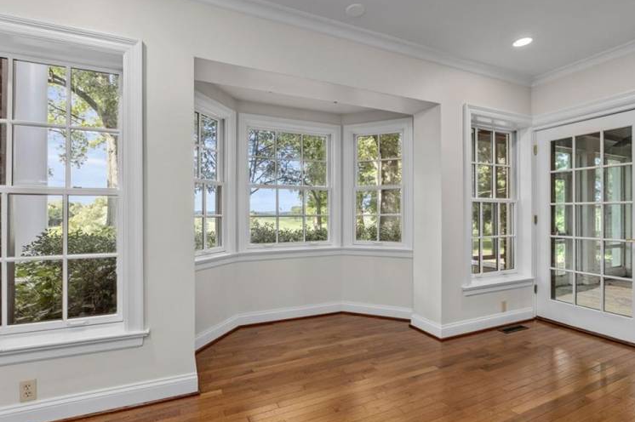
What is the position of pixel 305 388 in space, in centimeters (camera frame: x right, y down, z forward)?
(-9, 130, 240)

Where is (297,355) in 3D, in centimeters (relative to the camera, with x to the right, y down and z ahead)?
(-18, 131, 297)

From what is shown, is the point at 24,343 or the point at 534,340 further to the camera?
the point at 534,340

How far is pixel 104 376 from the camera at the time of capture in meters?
2.09

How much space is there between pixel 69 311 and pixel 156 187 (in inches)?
39.0

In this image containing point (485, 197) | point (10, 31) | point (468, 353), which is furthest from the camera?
point (485, 197)

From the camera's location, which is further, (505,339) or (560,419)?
(505,339)

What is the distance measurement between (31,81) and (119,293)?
1.47 meters

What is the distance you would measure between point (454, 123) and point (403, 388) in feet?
8.41

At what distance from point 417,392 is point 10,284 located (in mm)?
2771

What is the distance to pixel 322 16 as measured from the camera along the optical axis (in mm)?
2661

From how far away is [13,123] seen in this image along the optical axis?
1.99 meters

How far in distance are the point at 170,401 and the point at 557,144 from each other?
4.53 m

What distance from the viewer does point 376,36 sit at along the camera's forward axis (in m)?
2.94

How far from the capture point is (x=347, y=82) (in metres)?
2.89

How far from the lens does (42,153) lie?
6.87 ft

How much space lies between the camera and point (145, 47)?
2209 mm

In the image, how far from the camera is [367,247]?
4.14 metres

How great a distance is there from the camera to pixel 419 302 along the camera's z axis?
365 cm

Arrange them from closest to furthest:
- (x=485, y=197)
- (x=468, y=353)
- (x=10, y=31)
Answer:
(x=10, y=31)
(x=468, y=353)
(x=485, y=197)

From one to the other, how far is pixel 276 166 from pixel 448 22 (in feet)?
7.42

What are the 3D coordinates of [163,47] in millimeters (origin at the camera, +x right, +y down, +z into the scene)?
(-1057, -1118, 2256)

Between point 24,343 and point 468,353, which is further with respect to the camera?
point 468,353
